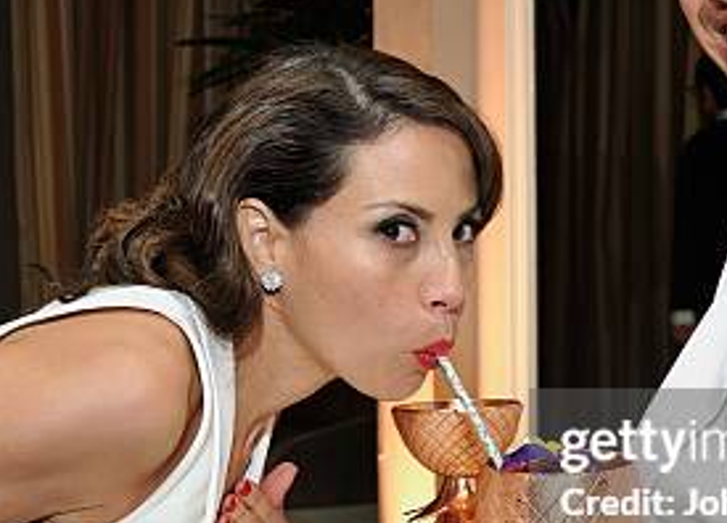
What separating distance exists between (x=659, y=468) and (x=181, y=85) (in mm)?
4621

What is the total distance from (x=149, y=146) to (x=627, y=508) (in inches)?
189

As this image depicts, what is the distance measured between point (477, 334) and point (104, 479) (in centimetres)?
227

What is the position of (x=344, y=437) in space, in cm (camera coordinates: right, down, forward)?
(-5, 46, 415)

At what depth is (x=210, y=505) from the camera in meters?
1.39

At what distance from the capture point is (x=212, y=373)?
1.39m

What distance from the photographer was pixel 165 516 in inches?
53.0

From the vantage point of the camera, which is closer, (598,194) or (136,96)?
(598,194)

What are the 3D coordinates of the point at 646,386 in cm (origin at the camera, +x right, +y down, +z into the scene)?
(62, 27, 343)

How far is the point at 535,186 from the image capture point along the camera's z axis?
11.3 feet

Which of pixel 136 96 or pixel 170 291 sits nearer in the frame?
pixel 170 291

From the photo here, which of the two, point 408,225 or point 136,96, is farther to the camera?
point 136,96

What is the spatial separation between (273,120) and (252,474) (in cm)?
38

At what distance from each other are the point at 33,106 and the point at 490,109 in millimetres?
2598

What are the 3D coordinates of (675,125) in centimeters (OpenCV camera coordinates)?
(66, -29, 334)

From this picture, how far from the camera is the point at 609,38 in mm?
3415

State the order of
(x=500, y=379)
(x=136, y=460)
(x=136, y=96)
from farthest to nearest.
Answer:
1. (x=136, y=96)
2. (x=500, y=379)
3. (x=136, y=460)

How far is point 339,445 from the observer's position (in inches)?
163

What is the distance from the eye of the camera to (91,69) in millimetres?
5749

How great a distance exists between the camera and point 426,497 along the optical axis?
11.5 ft

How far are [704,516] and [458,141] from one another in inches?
17.9

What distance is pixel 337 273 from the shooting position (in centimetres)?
151

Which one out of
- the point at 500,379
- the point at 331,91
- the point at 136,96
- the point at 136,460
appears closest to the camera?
the point at 136,460
